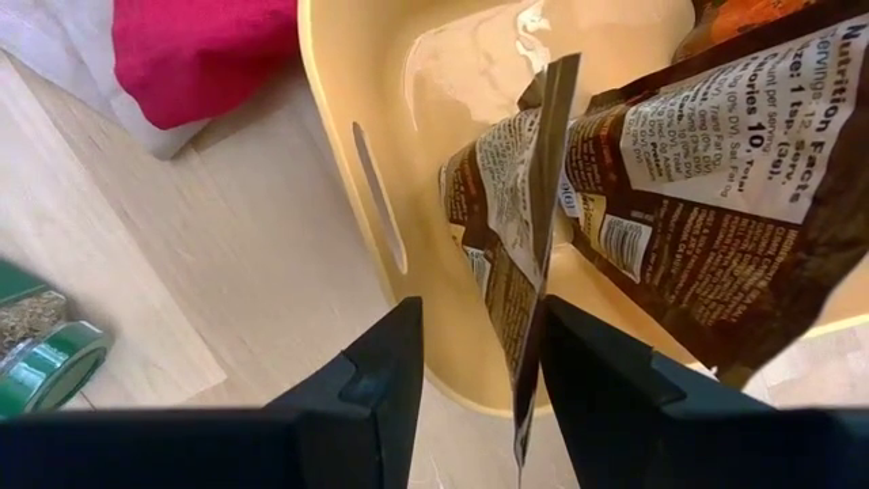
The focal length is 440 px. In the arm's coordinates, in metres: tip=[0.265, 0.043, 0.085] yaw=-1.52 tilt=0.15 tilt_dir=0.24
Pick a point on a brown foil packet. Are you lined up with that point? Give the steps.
Brown foil packet: pixel (716, 178)
Where the gripper would land: (464, 247)
Offset right in the image ≈ 0.062 m
Offset up in the image ≈ 0.034 m
Image right, in the arm's axes = (cos(yaw), sin(yaw)) = (cos(-1.52), sin(-1.52)) = (0.051, -0.999)
Image up, in the arm's axes = (-sin(yaw), cos(yaw)) = (0.999, 0.051)
Move = offset right × image right + offset up × image up = 0.062 × (0.051, -0.999) + 0.034 × (0.999, 0.051) = (0.037, -0.060) m
New position = tip + move = (0.265, 0.043) + (0.037, -0.060) = (0.302, -0.017) m
Length of the move = √(0.037² + (-0.060)²) = 0.070 m
Lined up (within 0.02 m)? 0.070 ≥ 0.02, so no
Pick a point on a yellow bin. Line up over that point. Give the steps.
Yellow bin: pixel (421, 65)
Where the gripper would land: (464, 247)
Offset right in the image ≈ -0.019 m
Offset up in the image ≈ 0.075 m
Image right, in the arm's axes = (cos(yaw), sin(yaw)) = (cos(-1.52), sin(-1.52)) = (0.051, -0.999)
Image up, in the arm's axes = (-sin(yaw), cos(yaw)) = (0.999, 0.051)
Move = offset right × image right + offset up × image up = -0.019 × (0.051, -0.999) + 0.075 × (0.999, 0.051) = (0.074, 0.023) m
New position = tip + move = (0.265, 0.043) + (0.074, 0.023) = (0.339, 0.066) m
Length of the move = √(0.074² + 0.023²) = 0.077 m
Lined up already (within 0.02 m)? 0.077 ≥ 0.02, so no
